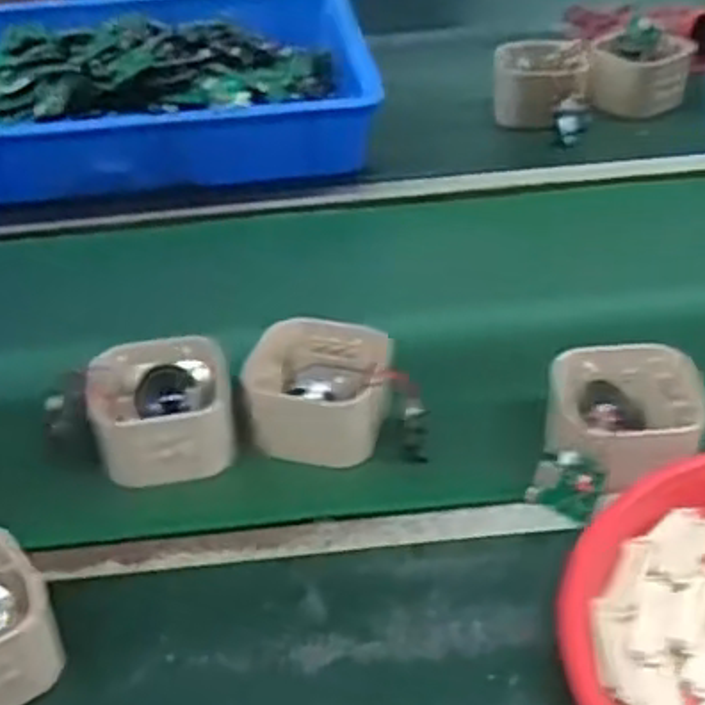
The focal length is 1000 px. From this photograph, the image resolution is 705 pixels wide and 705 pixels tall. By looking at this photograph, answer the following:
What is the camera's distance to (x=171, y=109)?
3.298 ft

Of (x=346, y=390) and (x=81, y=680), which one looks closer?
(x=81, y=680)

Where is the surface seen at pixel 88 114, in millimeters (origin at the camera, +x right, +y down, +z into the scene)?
(-255, -227, 987)

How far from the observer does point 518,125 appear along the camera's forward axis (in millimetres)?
1033

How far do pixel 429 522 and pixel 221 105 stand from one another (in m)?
0.537

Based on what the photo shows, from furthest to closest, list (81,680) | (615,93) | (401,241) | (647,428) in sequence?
(615,93) > (401,241) > (647,428) > (81,680)

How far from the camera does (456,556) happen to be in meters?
0.592

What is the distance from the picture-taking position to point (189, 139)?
0.990m

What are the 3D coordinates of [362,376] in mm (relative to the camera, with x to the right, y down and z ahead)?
(6, 17, 679)

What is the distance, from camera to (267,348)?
696mm

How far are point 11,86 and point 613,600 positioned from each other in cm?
78.7

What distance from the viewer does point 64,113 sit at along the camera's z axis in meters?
0.998

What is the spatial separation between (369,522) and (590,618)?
15.7cm

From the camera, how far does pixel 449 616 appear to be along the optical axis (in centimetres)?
56.0

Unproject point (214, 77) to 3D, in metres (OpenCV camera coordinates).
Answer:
(-0.136, -0.268, 1.016)

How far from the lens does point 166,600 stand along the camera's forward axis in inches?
22.59

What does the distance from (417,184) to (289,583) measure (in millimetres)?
540

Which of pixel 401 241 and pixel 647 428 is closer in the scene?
pixel 647 428

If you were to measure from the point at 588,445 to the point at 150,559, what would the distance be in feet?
0.920

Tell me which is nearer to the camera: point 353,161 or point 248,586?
point 248,586

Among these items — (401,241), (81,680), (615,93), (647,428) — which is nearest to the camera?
(81,680)

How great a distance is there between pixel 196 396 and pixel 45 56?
21.87 inches

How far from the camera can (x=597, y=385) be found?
2.157ft
